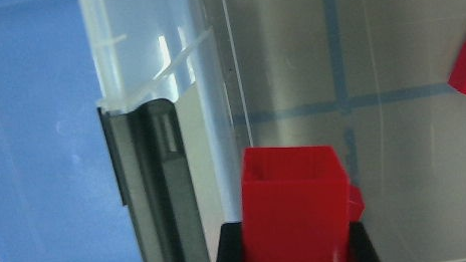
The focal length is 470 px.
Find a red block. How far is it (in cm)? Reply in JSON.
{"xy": [293, 217], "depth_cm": 13.7}
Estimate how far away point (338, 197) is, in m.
0.136
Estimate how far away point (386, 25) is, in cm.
36.4
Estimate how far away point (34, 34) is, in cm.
37.6
